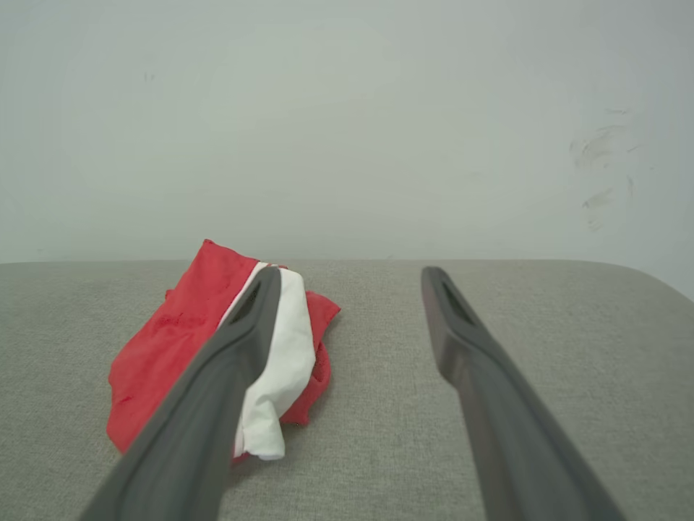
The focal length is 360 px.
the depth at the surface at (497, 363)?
around 73 millimetres
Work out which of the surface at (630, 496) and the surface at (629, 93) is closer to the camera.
the surface at (630, 496)
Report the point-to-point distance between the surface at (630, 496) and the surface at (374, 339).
around 198 millimetres
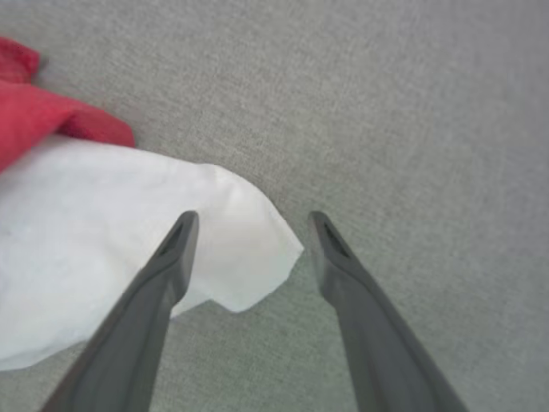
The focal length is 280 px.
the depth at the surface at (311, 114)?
around 137 millimetres
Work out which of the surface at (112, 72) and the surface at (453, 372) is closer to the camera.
the surface at (112, 72)
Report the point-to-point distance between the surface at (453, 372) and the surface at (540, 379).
around 57 millimetres
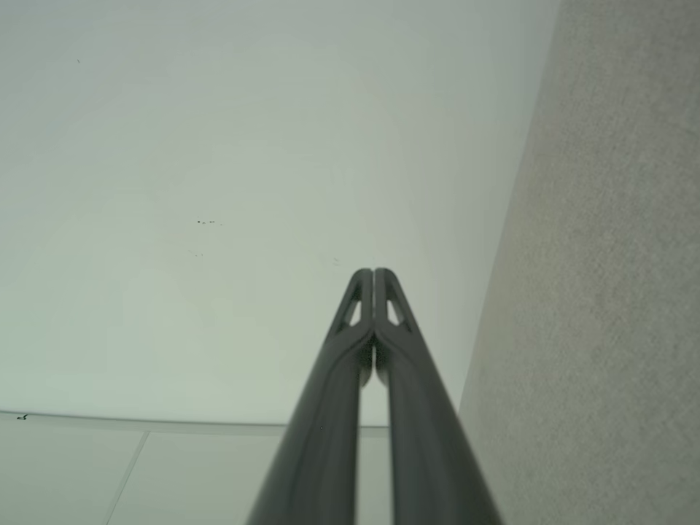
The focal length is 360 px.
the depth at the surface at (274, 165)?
around 555 millimetres
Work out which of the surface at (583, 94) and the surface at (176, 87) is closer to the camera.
the surface at (583, 94)
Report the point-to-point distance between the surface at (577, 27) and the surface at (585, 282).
around 174 millimetres
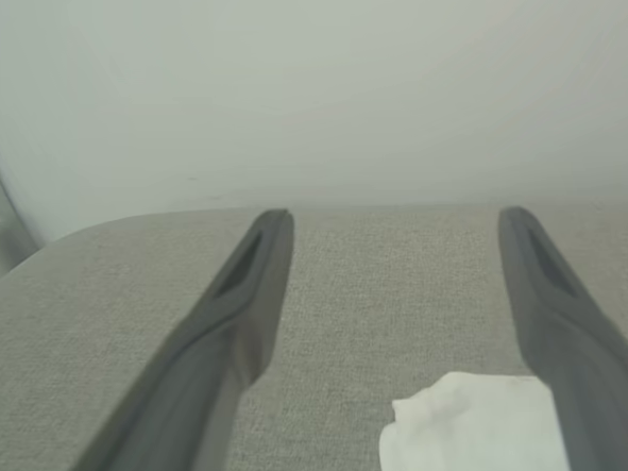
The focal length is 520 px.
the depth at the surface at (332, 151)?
around 637 millimetres
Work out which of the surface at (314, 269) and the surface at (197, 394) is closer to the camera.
the surface at (197, 394)
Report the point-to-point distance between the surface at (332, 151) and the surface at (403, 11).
around 189 millimetres
